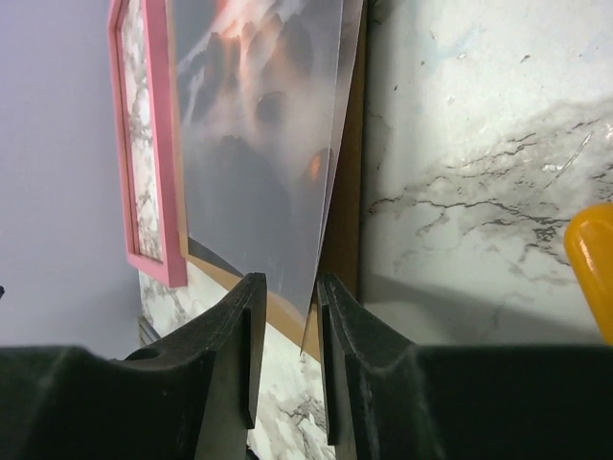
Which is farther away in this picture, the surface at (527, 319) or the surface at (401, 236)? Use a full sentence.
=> Depth comparison of the surface at (527, 319) and the surface at (401, 236): the farther is the surface at (401, 236).
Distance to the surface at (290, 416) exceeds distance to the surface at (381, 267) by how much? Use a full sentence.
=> The additional distance from the camera to the surface at (290, 416), beyond the surface at (381, 267), is 3.3 inches.
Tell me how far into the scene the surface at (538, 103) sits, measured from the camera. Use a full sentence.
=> The surface at (538, 103) lies at roughly 4.0 inches from the camera.
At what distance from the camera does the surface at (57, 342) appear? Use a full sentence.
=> The surface at (57, 342) is at a depth of 28.0 inches.
